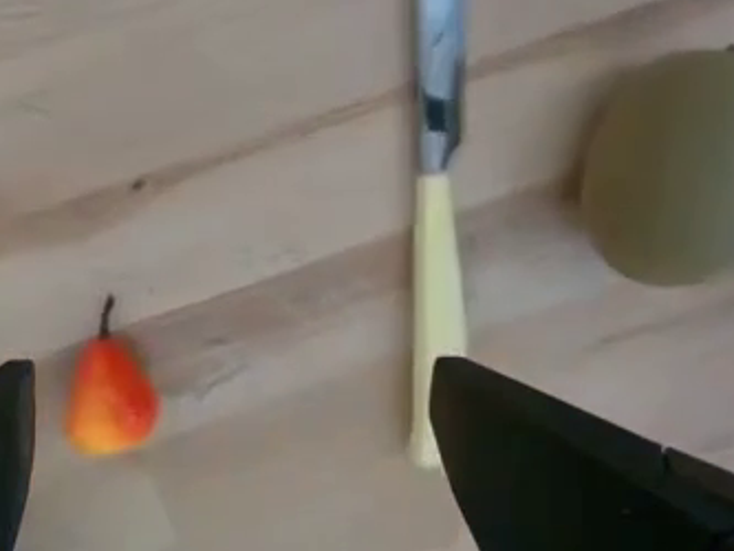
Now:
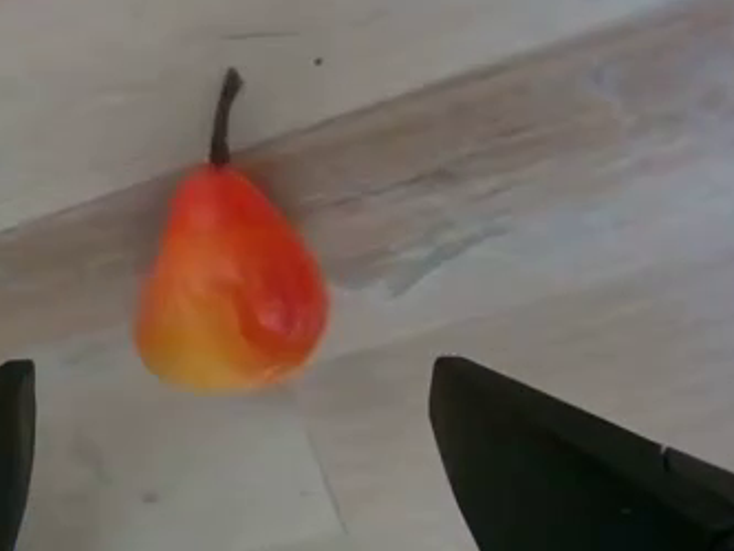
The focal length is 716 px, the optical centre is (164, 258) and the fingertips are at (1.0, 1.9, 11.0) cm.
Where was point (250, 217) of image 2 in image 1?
[120, 362]
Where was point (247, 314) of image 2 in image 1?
[120, 413]
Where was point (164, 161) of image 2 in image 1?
[76, 336]
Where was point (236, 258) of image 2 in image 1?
[114, 384]
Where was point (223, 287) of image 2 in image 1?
[108, 399]
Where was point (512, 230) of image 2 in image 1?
[254, 366]
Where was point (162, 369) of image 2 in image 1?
[78, 445]
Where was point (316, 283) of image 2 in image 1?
[153, 396]
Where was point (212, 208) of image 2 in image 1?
[102, 360]
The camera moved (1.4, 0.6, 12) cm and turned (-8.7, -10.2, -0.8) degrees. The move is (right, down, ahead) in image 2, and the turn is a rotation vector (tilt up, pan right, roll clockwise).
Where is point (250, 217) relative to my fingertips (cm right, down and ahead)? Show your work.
In image 1: (120, 362)
Lens distortion: small, but there's too little parallax to triangulate reliably
Estimated depth ≈ 11.3 cm
Right of the camera = (x - centre x) * depth / focal length = (250 - 164) * 11.3 / 716 = 1.4 cm
Down from the camera = (y - centre y) * depth / focal length = (217 - 258) * 11.3 / 716 = -0.6 cm
Offset = (right, down, depth) - fingertips = (1.4, -0.6, 11.3) - (1.0, 1.9, 11.0) = (0.4, -2.5, 0.3) cm
Would closing now pinch that exact spot? no
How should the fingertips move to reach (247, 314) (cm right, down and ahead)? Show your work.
In image 1: (120, 413)
Lens distortion: small, but there's too little parallax to triangulate reliably
Estimated depth ≈ 11.0 cm
Right of the camera = (x - centre x) * depth / focal length = (247 - 164) * 11.0 / 716 = 1.3 cm
Down from the camera = (y - centre y) * depth / focal length = (314 - 258) * 11.0 / 716 = 0.9 cm
Offset = (right, down, depth) - fingertips = (1.3, 0.9, 11.0) - (1.0, 1.9, 11.0) = (0.3, -1.0, 0.0) cm
Would closing now pinch that exact spot? yes
